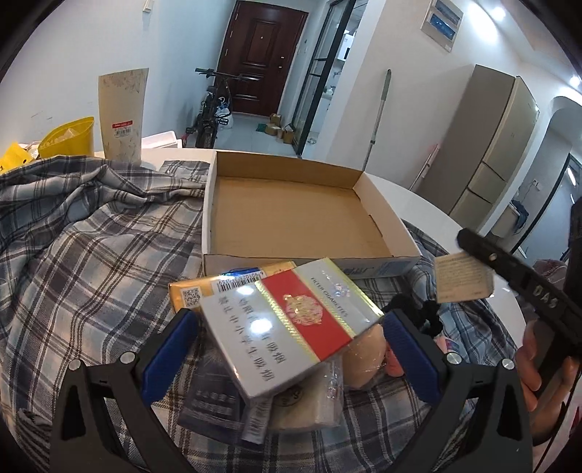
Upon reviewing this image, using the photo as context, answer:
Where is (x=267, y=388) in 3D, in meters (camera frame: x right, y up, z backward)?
(-0.009, -0.054, -0.073)

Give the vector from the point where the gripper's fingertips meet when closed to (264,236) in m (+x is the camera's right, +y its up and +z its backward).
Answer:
(-0.028, 0.045, -0.113)

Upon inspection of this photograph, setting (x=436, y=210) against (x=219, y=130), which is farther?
(x=219, y=130)

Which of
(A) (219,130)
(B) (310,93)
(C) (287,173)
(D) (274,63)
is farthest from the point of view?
(D) (274,63)

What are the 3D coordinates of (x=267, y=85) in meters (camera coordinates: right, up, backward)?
(-0.409, 2.733, -3.097)

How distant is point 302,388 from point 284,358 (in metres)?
0.03

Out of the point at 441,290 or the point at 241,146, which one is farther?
the point at 241,146

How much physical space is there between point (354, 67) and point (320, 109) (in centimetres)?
126.5

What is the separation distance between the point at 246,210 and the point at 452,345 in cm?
27.3

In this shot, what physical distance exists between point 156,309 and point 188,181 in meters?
0.18

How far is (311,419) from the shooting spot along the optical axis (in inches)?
3.35

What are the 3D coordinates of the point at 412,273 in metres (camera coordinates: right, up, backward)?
(0.150, -0.034, -0.247)

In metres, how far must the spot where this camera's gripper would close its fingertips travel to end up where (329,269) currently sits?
0.03

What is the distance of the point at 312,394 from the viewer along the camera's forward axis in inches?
3.73

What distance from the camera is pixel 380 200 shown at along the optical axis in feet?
1.01

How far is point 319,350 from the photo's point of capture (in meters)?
0.09

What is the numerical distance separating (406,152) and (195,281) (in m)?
1.83

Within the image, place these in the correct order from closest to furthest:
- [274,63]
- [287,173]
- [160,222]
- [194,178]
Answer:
[160,222]
[194,178]
[287,173]
[274,63]

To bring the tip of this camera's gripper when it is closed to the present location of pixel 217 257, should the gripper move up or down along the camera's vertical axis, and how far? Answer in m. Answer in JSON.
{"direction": "up", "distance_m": 0.026}

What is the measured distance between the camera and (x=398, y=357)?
0.282 ft

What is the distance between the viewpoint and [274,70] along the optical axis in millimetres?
2904

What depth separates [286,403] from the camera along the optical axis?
9.7 cm

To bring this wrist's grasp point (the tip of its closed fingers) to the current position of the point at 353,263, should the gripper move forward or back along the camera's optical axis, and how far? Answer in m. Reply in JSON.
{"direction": "forward", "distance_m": 0.075}

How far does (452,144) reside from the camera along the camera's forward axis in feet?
4.34

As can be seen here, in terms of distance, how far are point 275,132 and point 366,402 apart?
3.15 metres

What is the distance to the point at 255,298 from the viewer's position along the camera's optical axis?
0.343 feet

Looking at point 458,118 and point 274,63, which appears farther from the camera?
point 274,63
